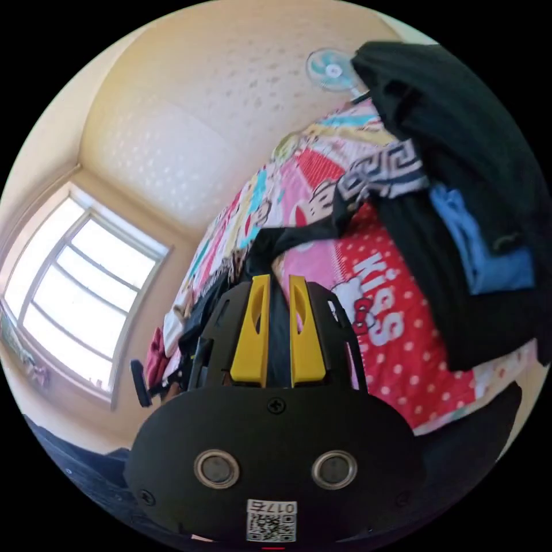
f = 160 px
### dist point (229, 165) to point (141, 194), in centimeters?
It's about 118.3 centimeters.

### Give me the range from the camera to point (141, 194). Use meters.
That's 1.359 meters.

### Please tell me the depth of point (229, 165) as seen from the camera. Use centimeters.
About 120.8 centimeters.

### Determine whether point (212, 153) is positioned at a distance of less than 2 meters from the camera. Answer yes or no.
Yes

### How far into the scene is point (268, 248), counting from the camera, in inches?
14.2 inches.

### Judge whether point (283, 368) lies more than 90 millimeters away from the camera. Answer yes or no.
Yes

